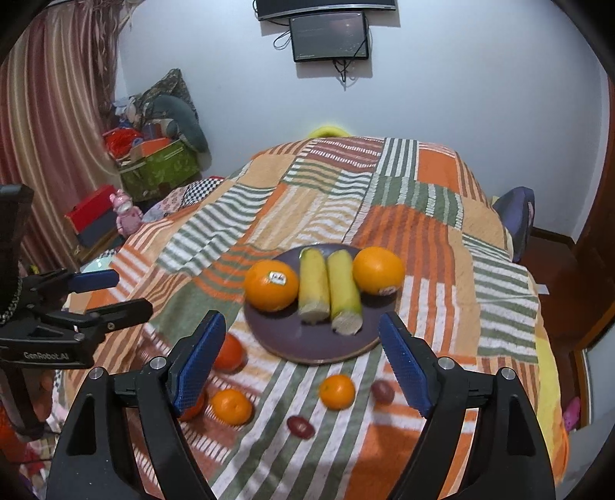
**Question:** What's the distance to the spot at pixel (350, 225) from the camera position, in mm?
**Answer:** 416 millimeters

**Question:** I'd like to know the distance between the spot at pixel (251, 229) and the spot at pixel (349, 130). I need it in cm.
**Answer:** 107.2 centimeters

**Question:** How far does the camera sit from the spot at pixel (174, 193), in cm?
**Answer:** 101.9 centimeters

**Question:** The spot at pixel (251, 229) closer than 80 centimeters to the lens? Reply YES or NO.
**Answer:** YES

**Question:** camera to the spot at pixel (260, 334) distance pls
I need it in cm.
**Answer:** 25.8 centimeters

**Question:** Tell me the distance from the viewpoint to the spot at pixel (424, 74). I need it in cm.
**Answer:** 83.8 centimeters

